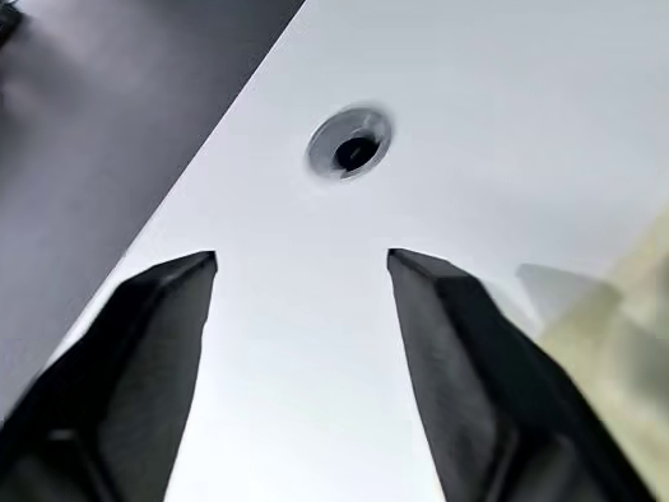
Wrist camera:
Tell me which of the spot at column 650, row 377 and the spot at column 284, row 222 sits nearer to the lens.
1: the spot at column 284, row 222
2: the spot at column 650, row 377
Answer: 2
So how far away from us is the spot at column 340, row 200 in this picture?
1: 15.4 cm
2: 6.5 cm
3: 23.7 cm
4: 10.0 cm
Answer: 3
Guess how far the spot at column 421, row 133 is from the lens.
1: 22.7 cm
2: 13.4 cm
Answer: 1
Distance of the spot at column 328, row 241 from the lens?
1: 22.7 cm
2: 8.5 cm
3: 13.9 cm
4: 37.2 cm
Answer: 1
